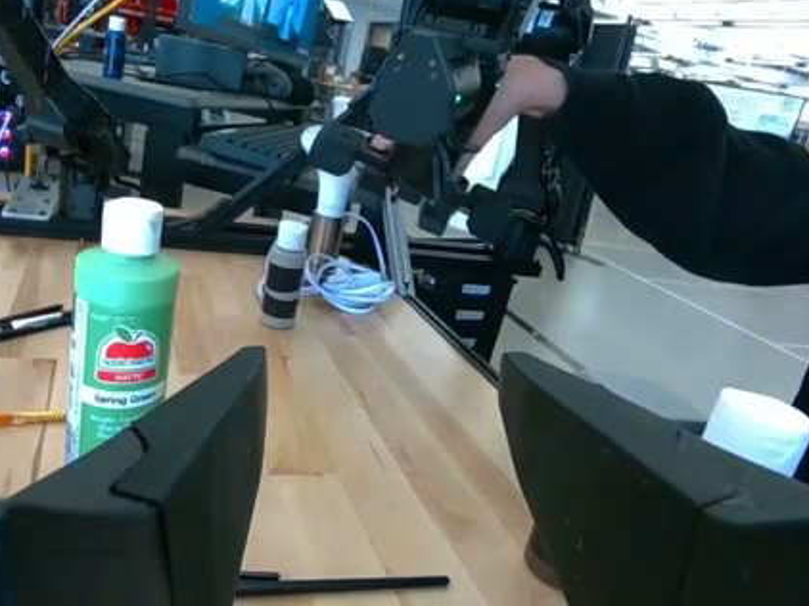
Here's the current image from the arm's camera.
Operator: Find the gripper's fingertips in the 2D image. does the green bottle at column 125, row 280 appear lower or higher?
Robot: Higher.
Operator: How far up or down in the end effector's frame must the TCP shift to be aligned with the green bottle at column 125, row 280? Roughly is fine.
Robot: Down: 5 cm.
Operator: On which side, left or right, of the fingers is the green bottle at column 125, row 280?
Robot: Left.
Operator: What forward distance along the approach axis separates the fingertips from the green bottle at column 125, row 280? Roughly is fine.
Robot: Approx. 18 cm.
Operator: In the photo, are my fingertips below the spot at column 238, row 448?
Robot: No.
